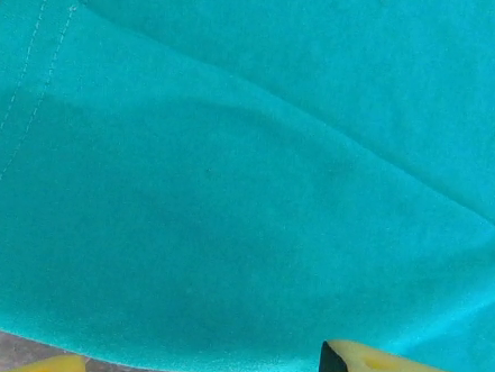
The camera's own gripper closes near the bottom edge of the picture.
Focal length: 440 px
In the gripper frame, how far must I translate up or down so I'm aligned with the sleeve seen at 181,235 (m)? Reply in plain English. To line the gripper up with the sleeve seen at 181,235 in its own frame, it must move 0.005 m up.
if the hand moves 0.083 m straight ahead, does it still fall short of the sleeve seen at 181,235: No.
